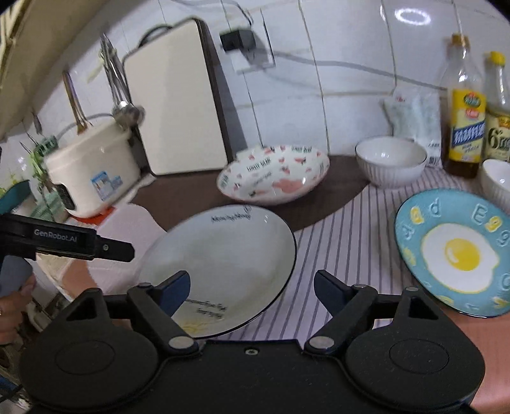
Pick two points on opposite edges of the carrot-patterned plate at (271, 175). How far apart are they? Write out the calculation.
Real span ≈ 18.9 cm
Opposite edges: (216, 183), (328, 168)
Apparent span = √((328 − 216)² + (183 − 168)²) = 113 px
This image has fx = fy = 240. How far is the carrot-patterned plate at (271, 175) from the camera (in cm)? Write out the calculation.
Distance = focal length × real span / apparent span = 240 × 18.9 / 113 = 40.1 cm
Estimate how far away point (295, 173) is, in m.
0.419
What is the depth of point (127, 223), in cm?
45.3
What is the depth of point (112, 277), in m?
0.329
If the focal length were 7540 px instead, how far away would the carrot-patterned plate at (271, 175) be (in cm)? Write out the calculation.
Distance = focal length × real span / apparent span = 7540 × 18.9 / 113 = 1261.1 cm
